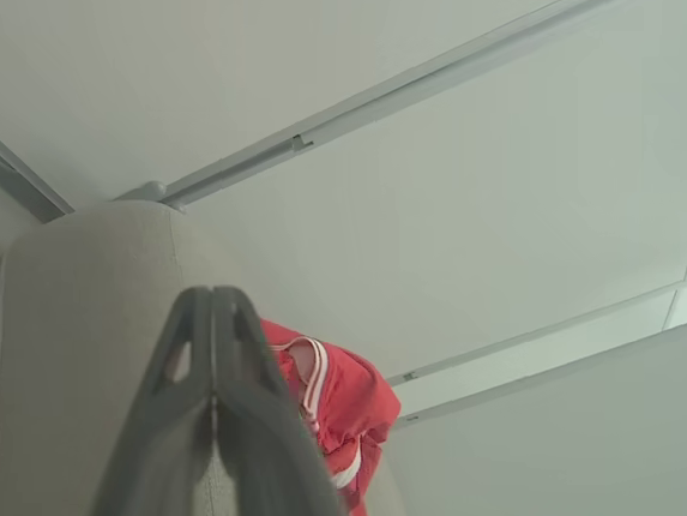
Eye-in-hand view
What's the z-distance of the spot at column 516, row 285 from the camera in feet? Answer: 4.7 feet.
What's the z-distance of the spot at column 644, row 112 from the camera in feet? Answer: 3.6 feet.
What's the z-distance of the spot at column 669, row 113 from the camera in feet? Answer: 3.7 feet.
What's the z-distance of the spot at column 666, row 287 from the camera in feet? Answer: 5.3 feet.
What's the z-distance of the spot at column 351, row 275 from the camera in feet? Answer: 4.2 feet.
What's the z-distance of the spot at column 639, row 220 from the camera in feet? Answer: 4.5 feet.
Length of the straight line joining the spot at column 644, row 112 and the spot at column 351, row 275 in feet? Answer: 1.9 feet.
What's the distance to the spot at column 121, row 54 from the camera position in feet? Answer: 2.5 feet.
